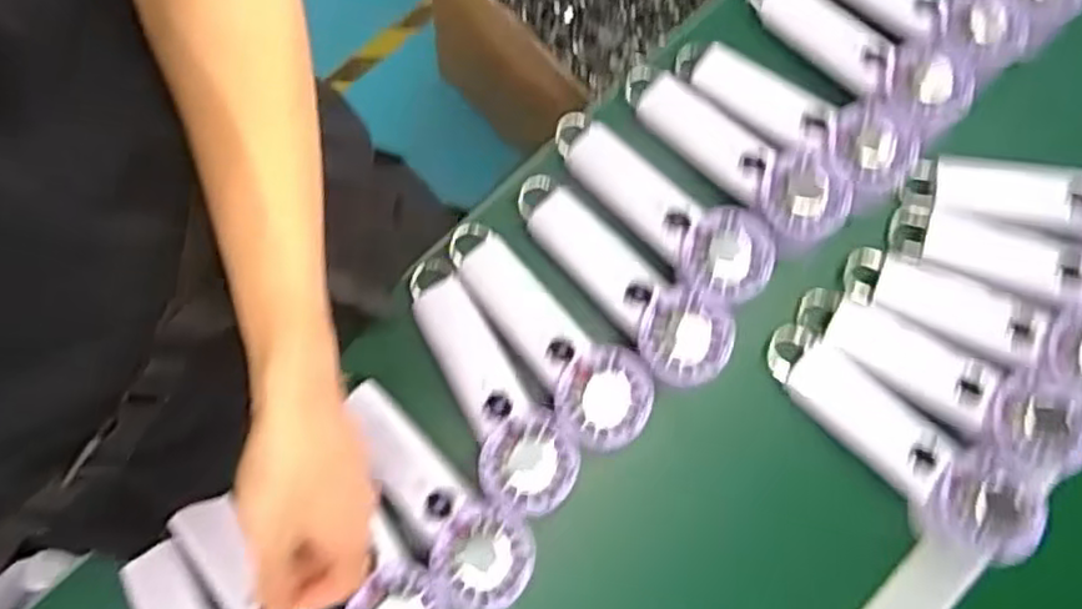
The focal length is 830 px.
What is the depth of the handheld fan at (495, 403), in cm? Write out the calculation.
Endpoints: (409, 278), (565, 499)
Actual size ≈ 19.6 cm
Apparent size = √((565 - 409)² + (499 - 278)²) = 271 px
Distance from the camera = focal length · actual size / apparent size = 830 · 19.6 / 271 = 60.0 cm
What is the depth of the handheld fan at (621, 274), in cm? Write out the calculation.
Endpoints: (518, 198), (728, 362)
Actual size ≈ 19.5 cm
Apparent size = √((728 - 518)² + (362 - 198)²) = 266 px
Distance from the camera = focal length · actual size / apparent size = 830 · 19.5 / 266 = 60.8 cm
